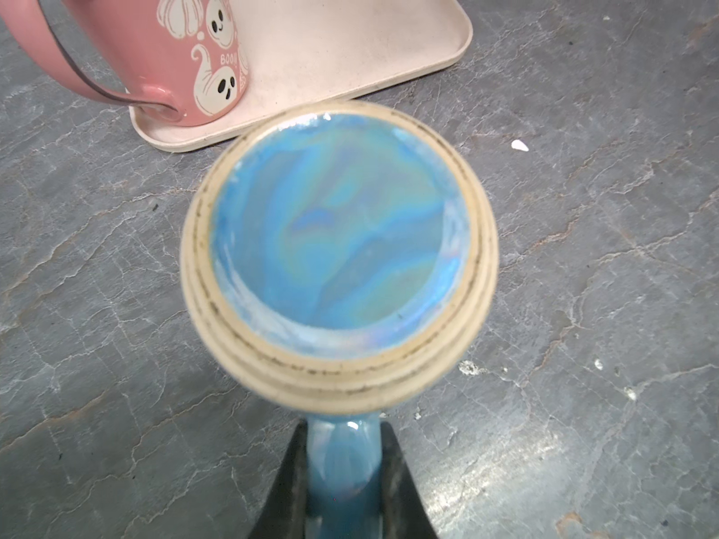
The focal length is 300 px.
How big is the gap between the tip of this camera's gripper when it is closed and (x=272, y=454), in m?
0.09

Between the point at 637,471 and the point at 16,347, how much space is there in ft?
1.17

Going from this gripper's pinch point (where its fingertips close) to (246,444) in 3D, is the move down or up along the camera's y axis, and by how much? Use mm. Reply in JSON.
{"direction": "down", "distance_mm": 39}

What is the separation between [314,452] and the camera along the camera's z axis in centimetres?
7.3

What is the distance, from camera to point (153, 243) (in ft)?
0.63

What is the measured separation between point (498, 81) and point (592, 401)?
0.22m

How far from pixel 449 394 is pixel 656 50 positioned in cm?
32.5

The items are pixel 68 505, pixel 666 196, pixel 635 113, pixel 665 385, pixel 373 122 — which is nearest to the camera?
pixel 373 122

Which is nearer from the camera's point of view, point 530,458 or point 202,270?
point 202,270

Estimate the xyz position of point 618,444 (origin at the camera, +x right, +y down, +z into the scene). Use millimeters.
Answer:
(140, 89, 172)

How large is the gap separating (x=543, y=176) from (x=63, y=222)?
33.5cm

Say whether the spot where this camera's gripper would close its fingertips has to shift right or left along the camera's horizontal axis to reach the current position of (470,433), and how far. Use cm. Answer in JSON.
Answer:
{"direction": "right", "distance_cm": 6.6}

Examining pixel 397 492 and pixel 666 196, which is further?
pixel 666 196

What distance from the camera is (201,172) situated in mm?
210

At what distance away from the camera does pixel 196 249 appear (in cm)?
7.0

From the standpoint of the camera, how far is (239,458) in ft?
0.52

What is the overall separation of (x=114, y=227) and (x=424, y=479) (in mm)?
240

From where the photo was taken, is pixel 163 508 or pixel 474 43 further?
pixel 474 43

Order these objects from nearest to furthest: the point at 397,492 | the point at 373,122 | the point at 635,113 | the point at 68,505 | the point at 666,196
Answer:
the point at 397,492 → the point at 373,122 → the point at 68,505 → the point at 666,196 → the point at 635,113

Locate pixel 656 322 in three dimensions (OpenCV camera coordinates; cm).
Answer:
(18.1, 3.0, 19.4)

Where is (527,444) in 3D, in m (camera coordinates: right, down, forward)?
(0.090, 0.089, 0.169)

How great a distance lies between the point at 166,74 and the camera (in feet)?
0.56

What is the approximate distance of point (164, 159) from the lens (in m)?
0.21

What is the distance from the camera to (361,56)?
24.5 cm

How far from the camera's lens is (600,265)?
0.666 ft

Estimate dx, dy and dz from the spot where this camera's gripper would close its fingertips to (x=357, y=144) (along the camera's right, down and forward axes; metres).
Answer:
(0.005, -0.084, -0.006)
